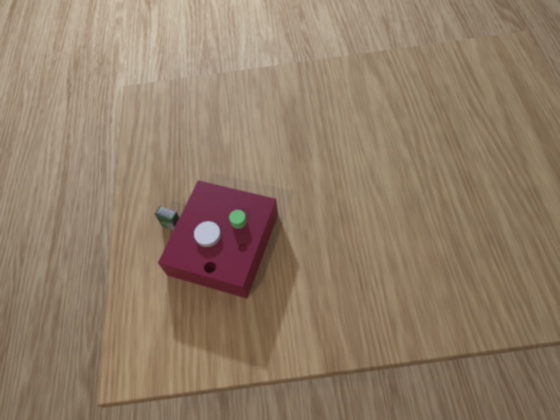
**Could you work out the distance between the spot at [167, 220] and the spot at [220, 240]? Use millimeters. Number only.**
125

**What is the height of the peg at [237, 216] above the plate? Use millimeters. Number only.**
18

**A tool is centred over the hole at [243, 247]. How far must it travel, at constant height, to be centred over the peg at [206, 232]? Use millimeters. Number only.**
71

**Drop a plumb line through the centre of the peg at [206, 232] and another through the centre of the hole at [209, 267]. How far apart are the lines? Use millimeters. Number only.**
64

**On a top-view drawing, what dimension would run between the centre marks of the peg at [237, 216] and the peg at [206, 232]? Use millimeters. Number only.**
61

